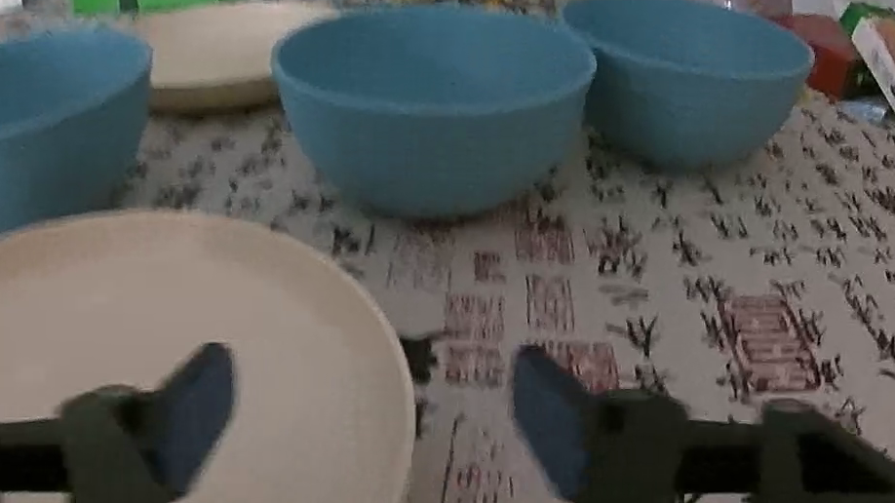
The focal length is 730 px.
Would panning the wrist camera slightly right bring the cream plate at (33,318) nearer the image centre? no
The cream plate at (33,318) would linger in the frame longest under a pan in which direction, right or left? left
